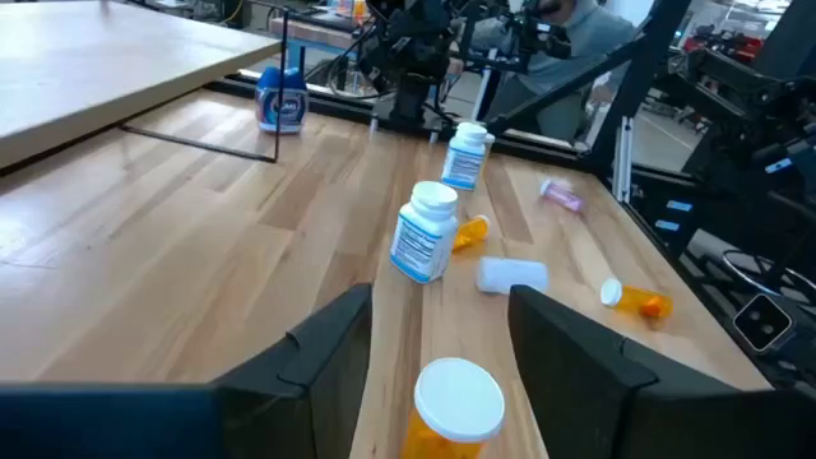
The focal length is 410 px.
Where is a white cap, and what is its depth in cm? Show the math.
Position in the image: (457, 390)
Endpoints: (415, 400), (504, 400)
Apparent size = 504 − 415 = 89 px
Actual size ≈ 4.5 cm
Distance from the camera = focal length × actual size / apparent size = 410 × 4.5 / 89 = 20.7 cm
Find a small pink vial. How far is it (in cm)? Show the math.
Position in the image: (553, 193)
Endpoints: (541, 185), (580, 207)
Apparent size = √((580 − 541)² + (207 − 185)²) = 45 px
Actual size ≈ 6.5 cm
Distance from the camera = focal length × actual size / apparent size = 410 × 6.5 / 45 = 59.2 cm
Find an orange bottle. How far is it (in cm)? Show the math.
Position in the image: (627, 298)
Endpoints: (601, 288), (671, 312)
Apparent size = √((671 − 601)² + (312 − 288)²) = 74 px
Actual size ≈ 7.1 cm
Distance from the camera = focal length × actual size / apparent size = 410 × 7.1 / 74 = 39.3 cm
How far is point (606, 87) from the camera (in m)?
0.721
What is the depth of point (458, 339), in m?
0.329
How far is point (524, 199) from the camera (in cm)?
59.8
